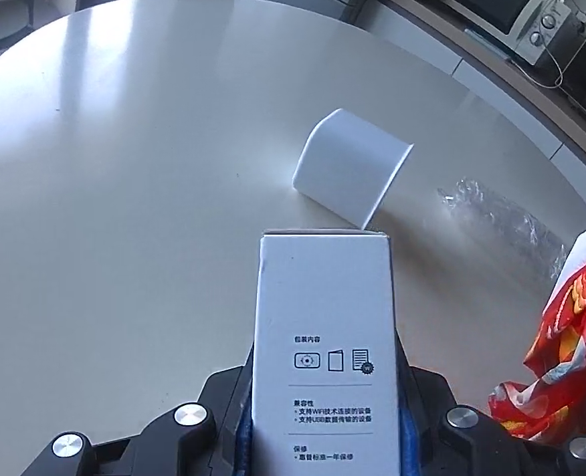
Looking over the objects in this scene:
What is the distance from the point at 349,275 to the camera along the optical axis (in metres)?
0.093

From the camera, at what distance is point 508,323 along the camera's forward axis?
270 mm

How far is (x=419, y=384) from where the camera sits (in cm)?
8.8

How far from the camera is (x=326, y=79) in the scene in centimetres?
43.3

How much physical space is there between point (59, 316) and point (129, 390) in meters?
0.048

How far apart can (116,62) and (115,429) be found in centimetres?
30.1

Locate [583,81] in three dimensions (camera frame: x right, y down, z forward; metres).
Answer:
(0.865, -0.480, 0.947)

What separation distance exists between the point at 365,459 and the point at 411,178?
0.309 metres

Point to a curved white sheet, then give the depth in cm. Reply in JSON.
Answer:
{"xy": [350, 164], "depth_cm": 24.5}

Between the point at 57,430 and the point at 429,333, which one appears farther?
the point at 429,333

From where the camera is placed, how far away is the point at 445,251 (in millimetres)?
300

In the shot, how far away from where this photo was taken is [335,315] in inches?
3.50

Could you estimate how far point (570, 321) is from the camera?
0.429 feet

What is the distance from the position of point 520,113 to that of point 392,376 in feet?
3.876

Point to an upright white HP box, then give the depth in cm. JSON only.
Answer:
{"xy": [325, 401], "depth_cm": 8.1}

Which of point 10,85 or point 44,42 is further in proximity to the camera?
point 44,42

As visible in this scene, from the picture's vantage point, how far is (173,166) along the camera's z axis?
25.8 centimetres

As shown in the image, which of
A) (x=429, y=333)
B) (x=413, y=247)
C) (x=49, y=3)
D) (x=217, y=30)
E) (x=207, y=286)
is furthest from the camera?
(x=49, y=3)

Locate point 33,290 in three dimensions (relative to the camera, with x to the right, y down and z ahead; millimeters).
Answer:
(-125, 24, 168)
